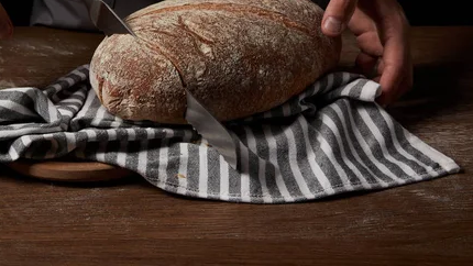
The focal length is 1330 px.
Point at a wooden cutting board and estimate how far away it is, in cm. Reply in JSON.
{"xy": [70, 170], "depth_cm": 129.6}
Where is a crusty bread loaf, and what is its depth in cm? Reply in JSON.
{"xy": [213, 55], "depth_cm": 135.9}
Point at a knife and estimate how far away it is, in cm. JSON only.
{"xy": [121, 28], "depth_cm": 140.9}
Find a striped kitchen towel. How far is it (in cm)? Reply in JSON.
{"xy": [185, 162], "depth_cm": 130.4}
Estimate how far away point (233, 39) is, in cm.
137.9
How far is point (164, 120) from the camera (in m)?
1.35
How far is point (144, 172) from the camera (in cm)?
128.4
